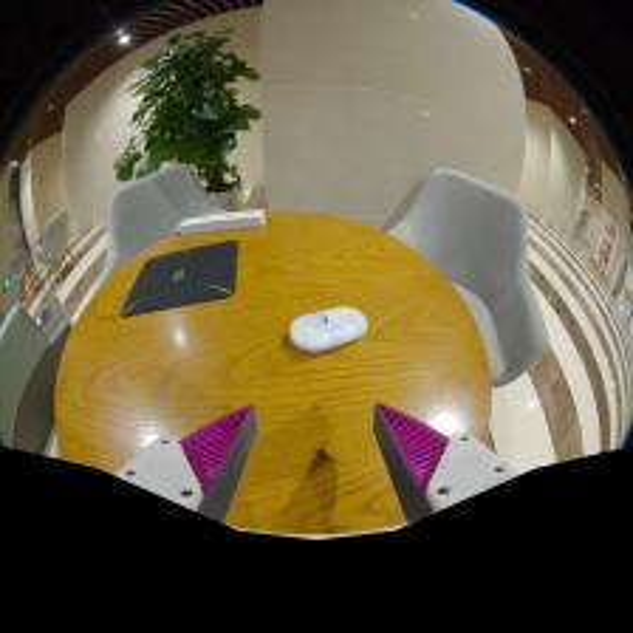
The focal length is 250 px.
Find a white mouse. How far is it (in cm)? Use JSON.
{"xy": [315, 332], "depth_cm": 31.2}
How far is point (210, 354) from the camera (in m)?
0.31
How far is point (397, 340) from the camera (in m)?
0.33
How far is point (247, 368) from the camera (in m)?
0.30
